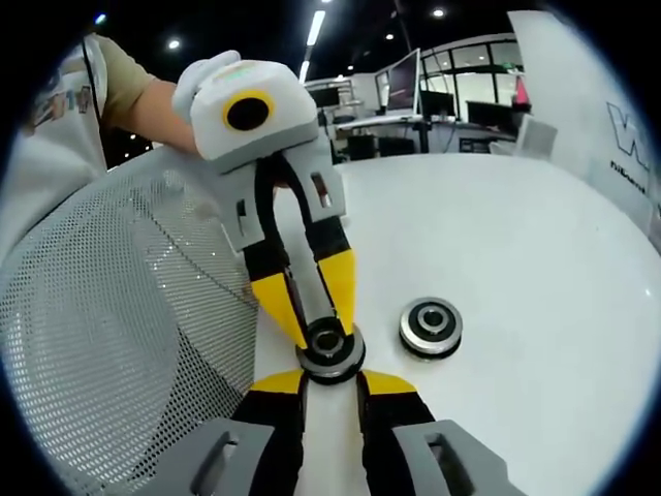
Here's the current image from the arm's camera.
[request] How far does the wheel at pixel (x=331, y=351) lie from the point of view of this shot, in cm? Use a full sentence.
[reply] The range from the camera to the wheel at pixel (x=331, y=351) is 12.0 cm.
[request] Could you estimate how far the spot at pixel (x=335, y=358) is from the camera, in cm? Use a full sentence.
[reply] The spot at pixel (x=335, y=358) lies at roughly 11.8 cm from the camera.
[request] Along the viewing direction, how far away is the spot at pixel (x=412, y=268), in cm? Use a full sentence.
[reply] The z-distance from the camera to the spot at pixel (x=412, y=268) is 19.2 cm.
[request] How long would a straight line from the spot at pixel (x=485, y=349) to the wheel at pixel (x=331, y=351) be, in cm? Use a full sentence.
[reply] Measured point to point, the spot at pixel (x=485, y=349) and the wheel at pixel (x=331, y=351) are 10.7 cm apart.
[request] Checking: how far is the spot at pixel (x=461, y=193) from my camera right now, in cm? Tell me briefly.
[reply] The depth of the spot at pixel (x=461, y=193) is 30.7 cm.
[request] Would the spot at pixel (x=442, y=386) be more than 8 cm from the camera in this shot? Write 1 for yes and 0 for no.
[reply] 1
